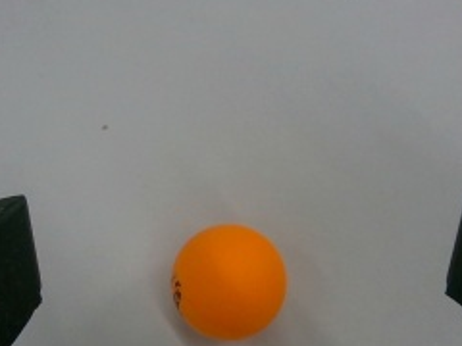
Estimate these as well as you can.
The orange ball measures 3.7 cm across.
